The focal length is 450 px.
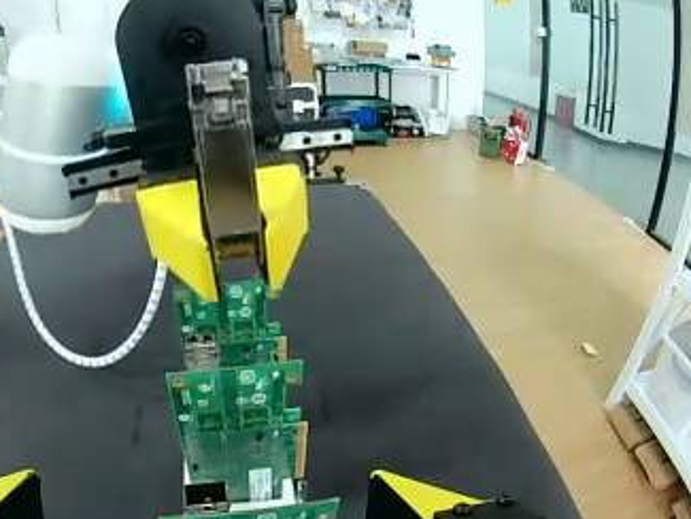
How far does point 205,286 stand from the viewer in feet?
0.396

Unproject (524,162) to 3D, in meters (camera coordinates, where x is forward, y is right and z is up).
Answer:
(3.861, 1.679, 0.908)

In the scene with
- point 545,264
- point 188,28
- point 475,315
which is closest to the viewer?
point 188,28

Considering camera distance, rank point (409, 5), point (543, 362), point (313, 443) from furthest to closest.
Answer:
point (409, 5) → point (543, 362) → point (313, 443)

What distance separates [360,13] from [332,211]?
3.839 meters

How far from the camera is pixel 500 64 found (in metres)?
4.229

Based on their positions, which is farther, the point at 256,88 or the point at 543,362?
the point at 543,362

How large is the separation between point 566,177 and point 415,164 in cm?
146.5

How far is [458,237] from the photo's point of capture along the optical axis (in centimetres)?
239.7

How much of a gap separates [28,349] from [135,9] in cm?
40.8

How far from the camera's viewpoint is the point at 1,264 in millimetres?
561

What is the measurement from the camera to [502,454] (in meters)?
0.333

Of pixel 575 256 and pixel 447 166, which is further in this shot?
pixel 447 166

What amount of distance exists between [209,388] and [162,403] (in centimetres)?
20.1

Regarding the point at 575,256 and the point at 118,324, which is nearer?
the point at 118,324

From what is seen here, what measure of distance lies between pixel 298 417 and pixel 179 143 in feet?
0.481

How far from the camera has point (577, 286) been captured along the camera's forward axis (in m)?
2.065

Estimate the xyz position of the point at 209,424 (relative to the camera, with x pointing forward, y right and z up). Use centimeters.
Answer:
(20.6, -6.6, -8.2)

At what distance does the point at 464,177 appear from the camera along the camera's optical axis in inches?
129.15

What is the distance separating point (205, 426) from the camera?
20.6 cm

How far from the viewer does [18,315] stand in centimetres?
44.9

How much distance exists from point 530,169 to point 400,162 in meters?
1.228

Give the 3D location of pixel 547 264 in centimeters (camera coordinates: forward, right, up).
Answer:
(222.5, 108.6, 0.6)
